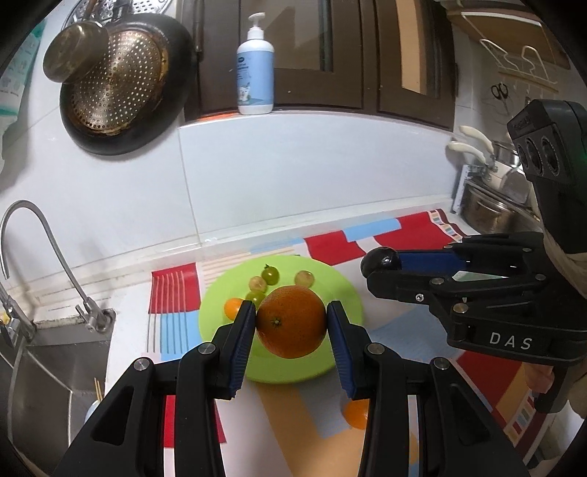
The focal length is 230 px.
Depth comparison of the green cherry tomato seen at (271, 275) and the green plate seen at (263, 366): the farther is the green cherry tomato.
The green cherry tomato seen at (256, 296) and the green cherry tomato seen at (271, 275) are 0.048m apart.
